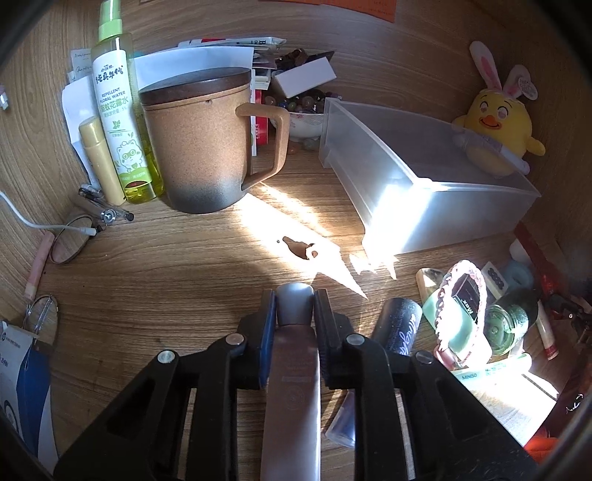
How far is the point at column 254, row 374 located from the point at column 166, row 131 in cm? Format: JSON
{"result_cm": 15.0}
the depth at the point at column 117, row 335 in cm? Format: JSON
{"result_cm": 11.0}
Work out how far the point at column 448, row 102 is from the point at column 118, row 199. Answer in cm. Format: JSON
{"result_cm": 56.9}
